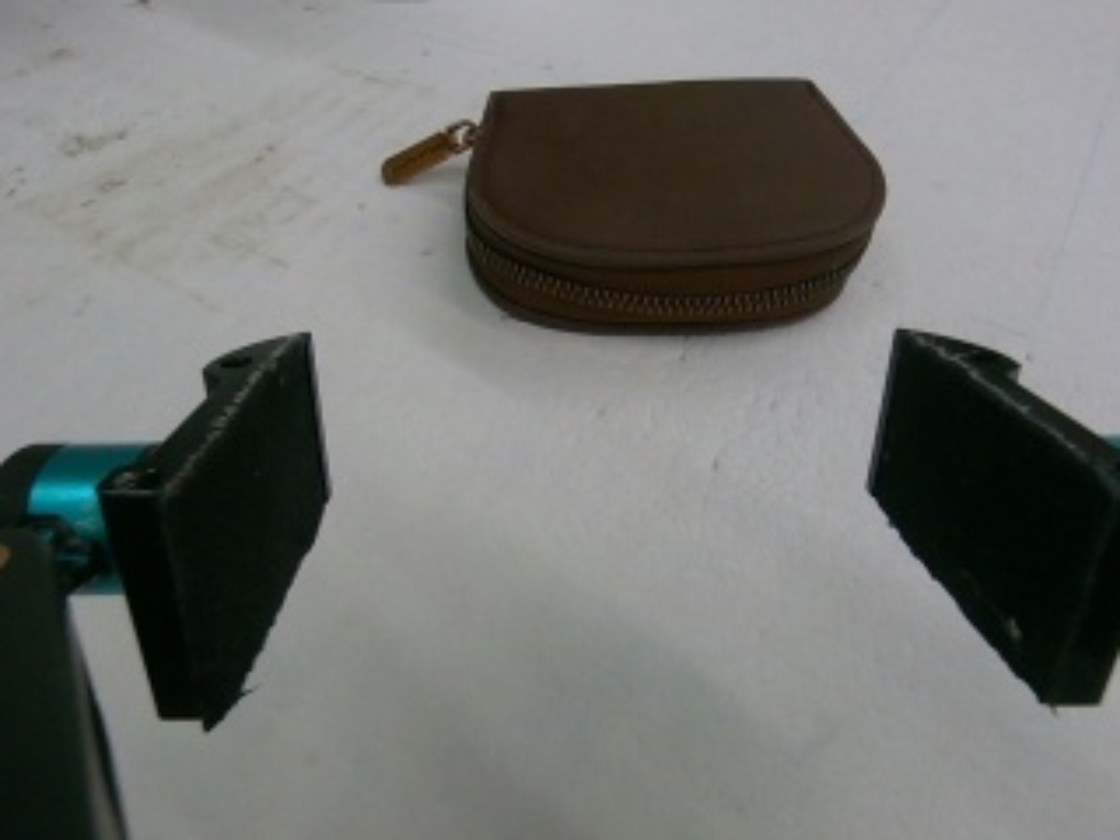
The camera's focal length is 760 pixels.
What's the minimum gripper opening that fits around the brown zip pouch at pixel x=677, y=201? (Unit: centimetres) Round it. Edge to edge, the brown zip pouch at pixel x=677, y=201 spans 10cm.
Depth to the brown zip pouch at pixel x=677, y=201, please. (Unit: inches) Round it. The brown zip pouch at pixel x=677, y=201 lies at roughly 7in from the camera.
